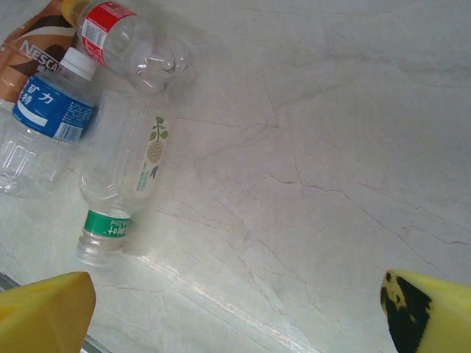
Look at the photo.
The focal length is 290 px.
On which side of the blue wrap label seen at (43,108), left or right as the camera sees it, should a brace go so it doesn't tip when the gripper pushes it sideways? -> left
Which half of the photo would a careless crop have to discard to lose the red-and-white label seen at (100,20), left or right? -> left
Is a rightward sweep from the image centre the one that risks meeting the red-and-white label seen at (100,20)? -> no
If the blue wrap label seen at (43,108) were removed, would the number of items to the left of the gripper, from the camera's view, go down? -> yes
